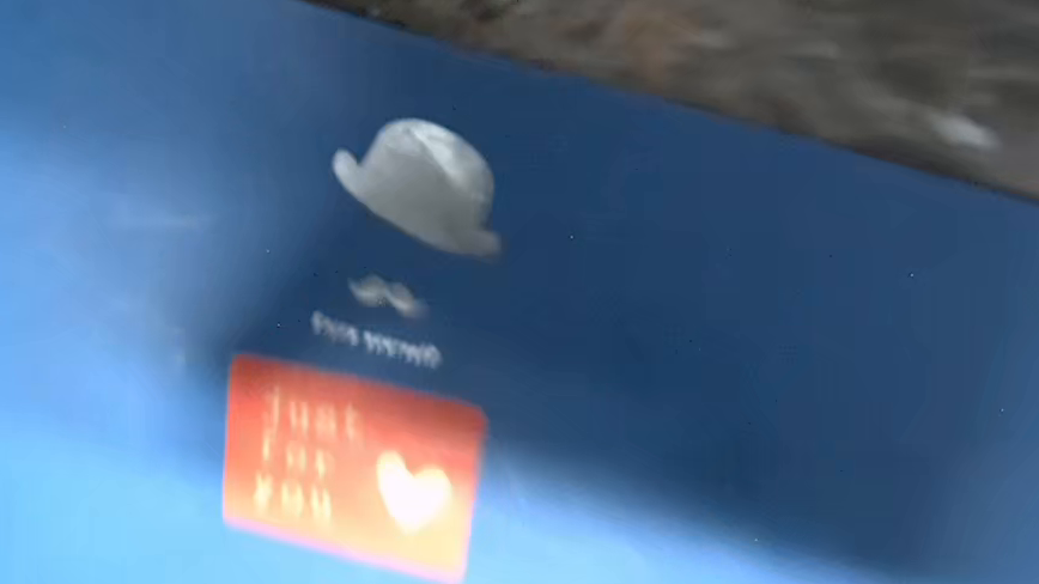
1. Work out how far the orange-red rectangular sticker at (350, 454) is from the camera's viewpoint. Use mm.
about 118 millimetres
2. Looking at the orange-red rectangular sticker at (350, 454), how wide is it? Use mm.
about 37 millimetres
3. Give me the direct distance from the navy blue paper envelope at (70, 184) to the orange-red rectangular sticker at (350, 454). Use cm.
about 5.4 centimetres
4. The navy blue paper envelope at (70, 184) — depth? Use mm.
about 113 millimetres
